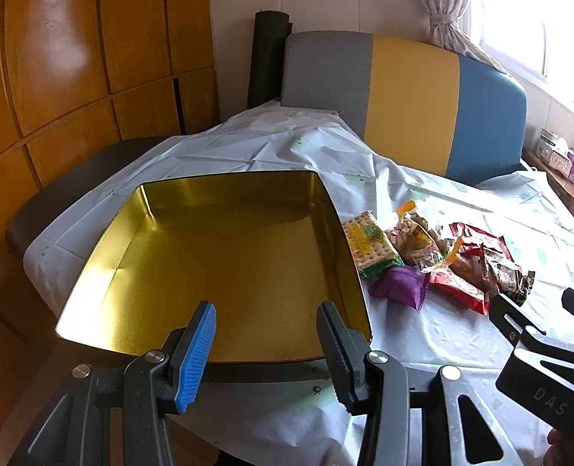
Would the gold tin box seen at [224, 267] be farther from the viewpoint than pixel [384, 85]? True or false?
False

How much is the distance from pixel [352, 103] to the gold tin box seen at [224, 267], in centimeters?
92.2 centimeters

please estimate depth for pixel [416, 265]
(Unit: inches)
10.1 inches

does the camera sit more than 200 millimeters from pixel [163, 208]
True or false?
True

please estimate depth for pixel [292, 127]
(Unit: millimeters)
694 millimeters

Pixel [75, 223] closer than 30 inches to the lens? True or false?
True

